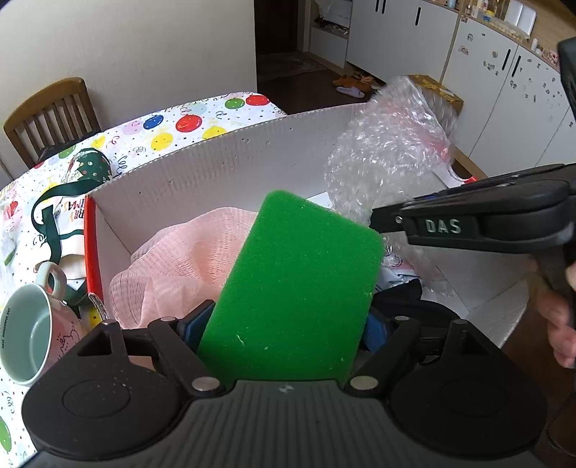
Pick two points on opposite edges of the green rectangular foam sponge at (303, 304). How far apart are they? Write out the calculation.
True size ≈ 6.2 cm
Opposite edges: (229, 275), (363, 329)
Size in the image = √((363 − 229)² + (329 − 275)²) = 144 px
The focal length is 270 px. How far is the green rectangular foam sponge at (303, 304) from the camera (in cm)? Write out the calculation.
Distance from the camera = focal length × true size ÷ size in the image = 270 × 6.2 ÷ 144 = 11.6 cm
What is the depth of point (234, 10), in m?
0.778
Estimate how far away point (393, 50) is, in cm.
150.2
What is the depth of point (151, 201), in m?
0.194
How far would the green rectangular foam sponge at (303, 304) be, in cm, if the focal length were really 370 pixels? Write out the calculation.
Distance from the camera = focal length × true size ÷ size in the image = 370 × 6.2 ÷ 144 = 15.9 cm
